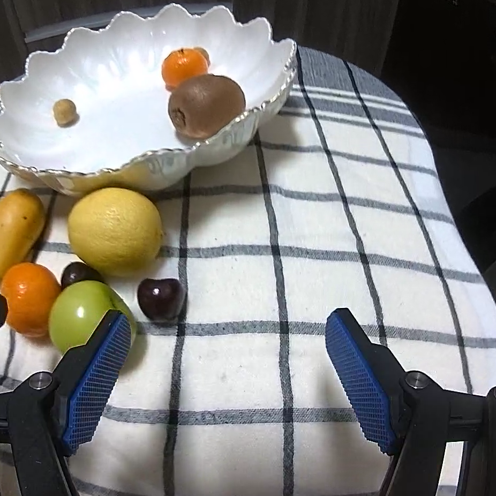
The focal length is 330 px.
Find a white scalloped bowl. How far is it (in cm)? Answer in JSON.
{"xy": [122, 140], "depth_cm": 27.9}
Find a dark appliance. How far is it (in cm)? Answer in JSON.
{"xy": [476, 82], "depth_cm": 38.3}
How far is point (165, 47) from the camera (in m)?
0.344
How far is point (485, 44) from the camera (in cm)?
33.5
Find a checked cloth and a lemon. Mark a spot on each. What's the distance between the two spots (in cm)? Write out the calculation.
Checked cloth: at (229, 442), depth ≈ 14.7 cm
Lemon: at (113, 227), depth ≈ 17.6 cm
Offset across the image ≈ 13.0 cm
Depth offset = 17.6 - 14.7 = 2.9 cm
Distance = √(offset across the image² + depth offset²) = √(13.0² + 2.9²) = 13.3 cm
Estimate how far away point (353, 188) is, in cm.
25.0
